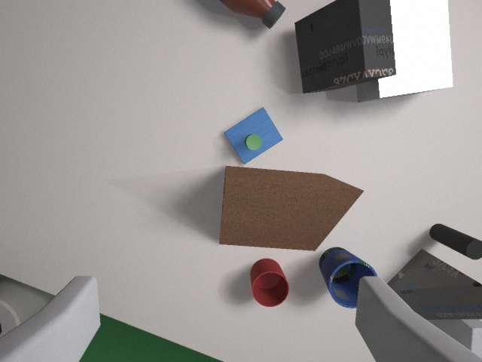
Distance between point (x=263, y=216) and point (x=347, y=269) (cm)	18.2cm
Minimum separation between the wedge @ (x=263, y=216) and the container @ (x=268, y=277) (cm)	1.6cm
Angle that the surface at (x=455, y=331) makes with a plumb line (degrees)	0 degrees
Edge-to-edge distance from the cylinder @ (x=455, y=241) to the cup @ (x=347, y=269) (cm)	11.1cm
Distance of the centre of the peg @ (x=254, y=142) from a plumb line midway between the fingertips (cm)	6.3cm
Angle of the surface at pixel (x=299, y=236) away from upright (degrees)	38 degrees
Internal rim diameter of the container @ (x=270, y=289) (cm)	4.6cm
